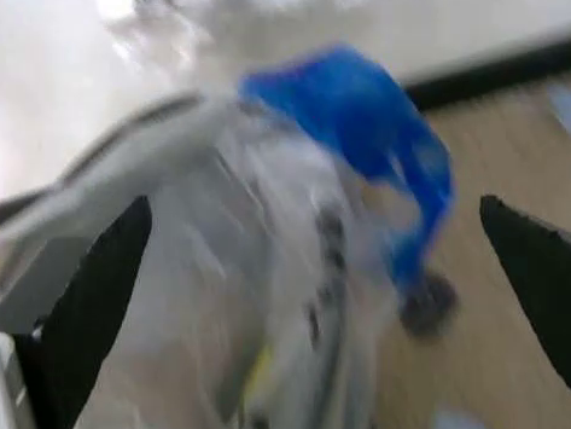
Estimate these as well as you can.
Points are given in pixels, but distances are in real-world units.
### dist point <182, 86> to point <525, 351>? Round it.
The straight-line distance between point <182, 86> and point <525, 351> is 46 centimetres.

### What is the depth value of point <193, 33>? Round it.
Measured from the camera, point <193, 33> is 40 centimetres away.

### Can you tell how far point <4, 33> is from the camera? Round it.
From the viewpoint of this photo, point <4, 33> is 49 centimetres away.

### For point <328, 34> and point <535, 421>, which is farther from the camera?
Of point <328, 34> and point <535, 421>, the one with the larger depth is point <328, 34>.

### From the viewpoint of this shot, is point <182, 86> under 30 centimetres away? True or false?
False.

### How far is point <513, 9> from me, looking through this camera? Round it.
By my estimate, point <513, 9> is 46 centimetres from the camera.

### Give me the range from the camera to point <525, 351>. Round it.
In camera coordinates, point <525, 351> has a depth of 37 centimetres.

